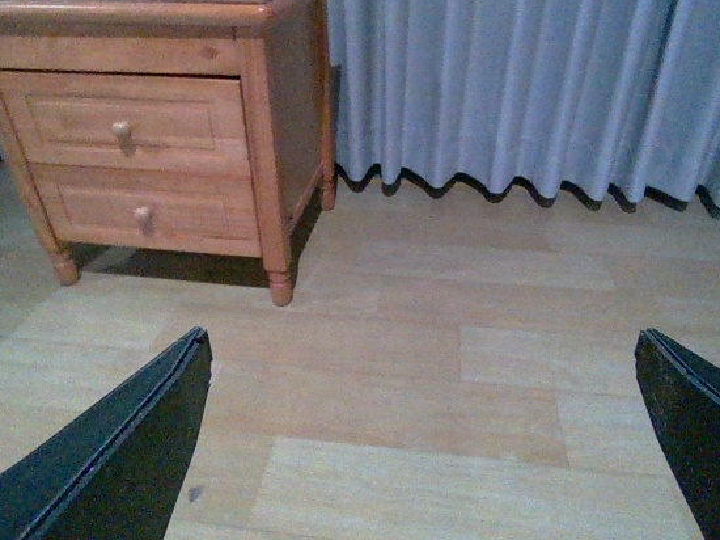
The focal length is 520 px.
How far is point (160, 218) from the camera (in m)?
0.840
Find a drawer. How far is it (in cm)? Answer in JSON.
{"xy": [122, 121], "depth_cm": 76.8}
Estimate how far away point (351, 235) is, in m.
1.158
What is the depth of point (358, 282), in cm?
101.6
